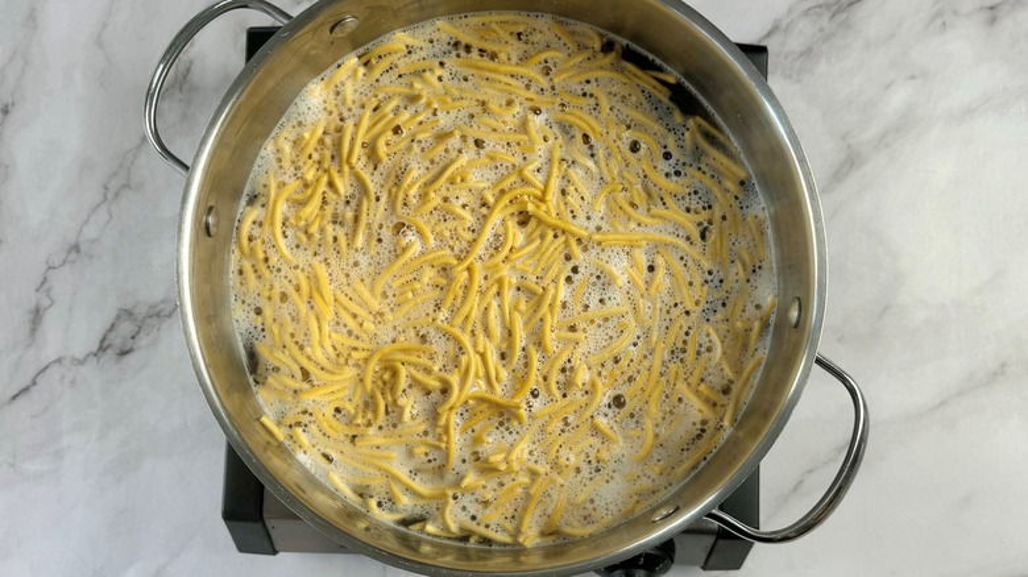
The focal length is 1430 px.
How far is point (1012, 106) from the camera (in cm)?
72.6
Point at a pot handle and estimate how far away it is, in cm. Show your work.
Location: (836, 482)
Edge pixels: (767, 542), (866, 402)
Size in pixels = sqrt((866 - 767)**2 + (542 - 402)**2) = 171 px
True size ~ 7.5 cm
Distance from the camera = focal length * true size / size in pixels = 1430 * 7.5 / 171 = 62.7 cm
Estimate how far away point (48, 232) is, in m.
0.725
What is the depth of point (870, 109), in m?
0.722
